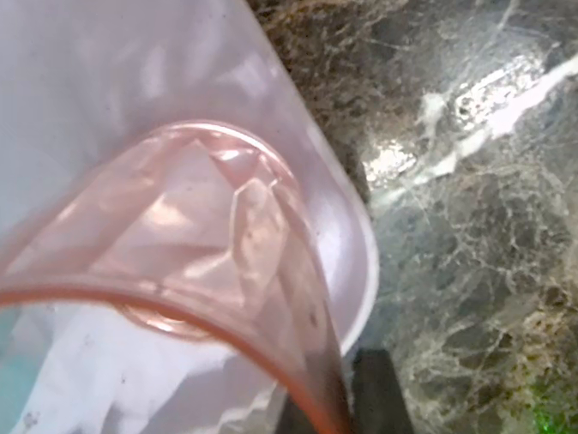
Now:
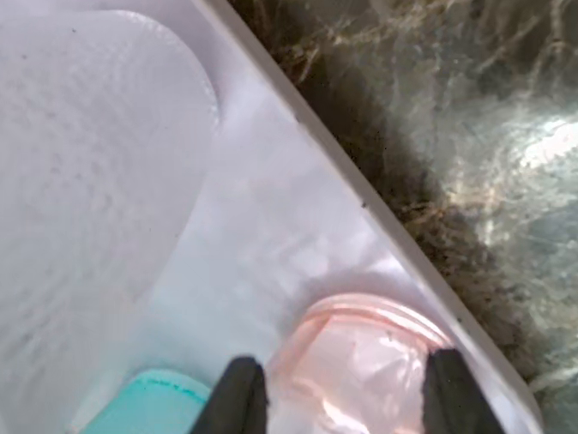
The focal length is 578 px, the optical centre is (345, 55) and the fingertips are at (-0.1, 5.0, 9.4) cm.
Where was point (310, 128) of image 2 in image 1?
out of view
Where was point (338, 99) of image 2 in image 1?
out of view
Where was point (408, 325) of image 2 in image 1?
[246, 151]
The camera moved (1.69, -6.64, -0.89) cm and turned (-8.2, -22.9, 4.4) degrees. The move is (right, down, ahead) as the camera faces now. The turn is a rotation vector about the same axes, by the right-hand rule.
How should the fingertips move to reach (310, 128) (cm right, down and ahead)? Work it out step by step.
Match in image 1: out of view, so can't triangulate
Depth by eye ~ 13.1 cm
Right of the camera ~ -0.8 cm
Down from the camera ~ 1.5 cm
From the fingertips = (right, down, depth) - fingertips = (-0.8, 1.5, 13.1) - (-0.1, 5.0, 9.4) = (-0.7, -3.5, 3.7) cm
Would the fingertips close on that exact spot? no
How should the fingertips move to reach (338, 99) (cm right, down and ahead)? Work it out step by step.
Match in image 1: out of view, so can't triangulate
Depth by eye ~ 14.0 cm
Right of the camera = (x - centre x) * depth / focal length = (338 - 345) * 14.0 / 578 = -0.2 cm
Down from the camera = (y - centre y) * depth / focal length = (99 - 55) * 14.0 / 578 = 1.1 cm
From the fingertips = (right, down, depth) - fingertips = (-0.2, 1.1, 14.0) - (-0.1, 5.0, 9.4) = (-0.1, -3.9, 4.6) cm
Would the fingertips close on that exact spot? no
